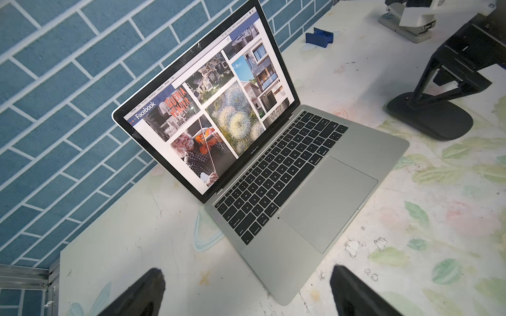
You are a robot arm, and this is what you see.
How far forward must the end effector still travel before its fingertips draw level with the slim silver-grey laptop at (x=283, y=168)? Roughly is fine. Only counting the approach direction, the slim silver-grey laptop at (x=283, y=168) is forward of the fingertip plane by 24 cm.
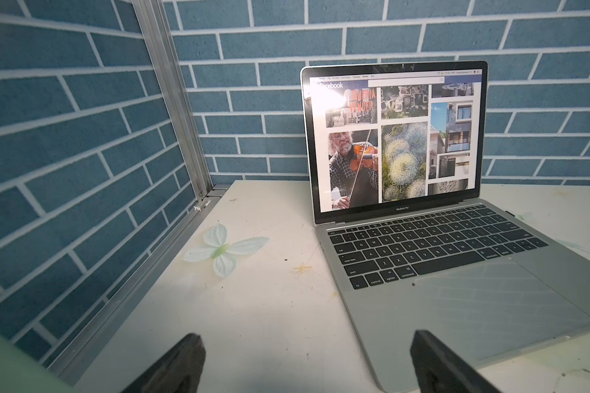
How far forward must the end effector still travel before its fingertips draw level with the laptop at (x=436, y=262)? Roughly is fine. Only counting the approach direction, the laptop at (x=436, y=262) is forward of the fingertip plane by 16 cm.
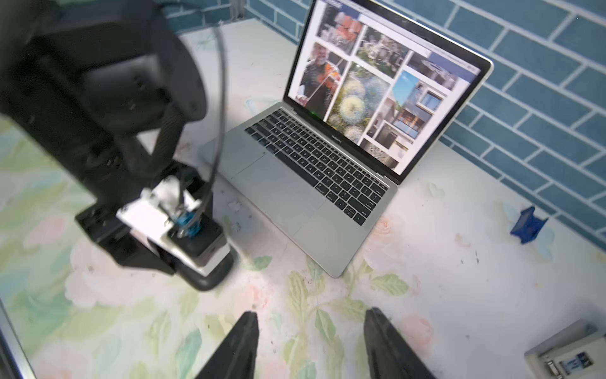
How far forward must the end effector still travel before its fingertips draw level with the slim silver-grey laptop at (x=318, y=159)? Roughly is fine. Only counting the approach direction, the slim silver-grey laptop at (x=318, y=159) is forward of the fingertip plane by 34 cm.
